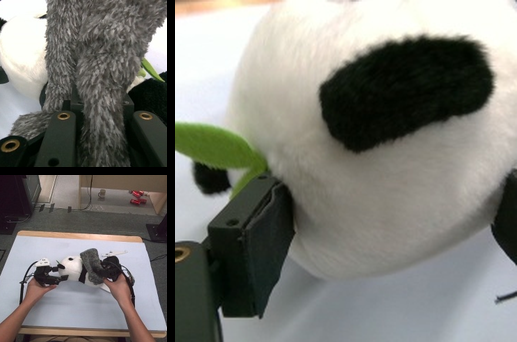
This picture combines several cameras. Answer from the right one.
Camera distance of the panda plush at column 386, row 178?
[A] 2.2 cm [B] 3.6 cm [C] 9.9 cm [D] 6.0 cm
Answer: [C]
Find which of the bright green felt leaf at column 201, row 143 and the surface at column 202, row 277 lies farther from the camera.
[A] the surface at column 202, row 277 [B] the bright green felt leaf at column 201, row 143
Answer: [B]
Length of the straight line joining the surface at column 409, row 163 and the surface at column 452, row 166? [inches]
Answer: 0.5 in
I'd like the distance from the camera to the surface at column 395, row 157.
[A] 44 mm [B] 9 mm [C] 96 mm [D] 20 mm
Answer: [C]
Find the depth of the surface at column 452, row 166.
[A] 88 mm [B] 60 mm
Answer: [A]
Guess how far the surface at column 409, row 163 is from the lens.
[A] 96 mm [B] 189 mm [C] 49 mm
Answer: [A]
